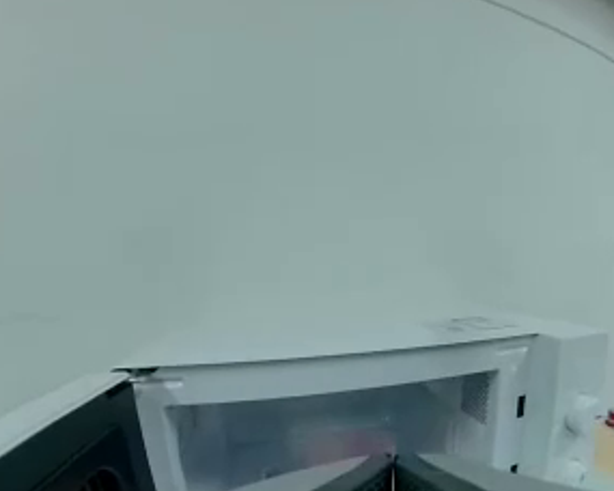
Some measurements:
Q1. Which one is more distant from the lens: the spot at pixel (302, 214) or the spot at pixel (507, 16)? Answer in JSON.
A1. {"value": "spot at pixel (507, 16)"}

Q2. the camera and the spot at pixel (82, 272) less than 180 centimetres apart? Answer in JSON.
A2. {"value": true}

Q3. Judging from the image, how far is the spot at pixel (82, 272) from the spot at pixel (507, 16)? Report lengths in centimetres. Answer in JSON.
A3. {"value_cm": 161.9}

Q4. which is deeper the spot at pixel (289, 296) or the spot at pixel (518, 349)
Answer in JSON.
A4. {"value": "spot at pixel (289, 296)"}

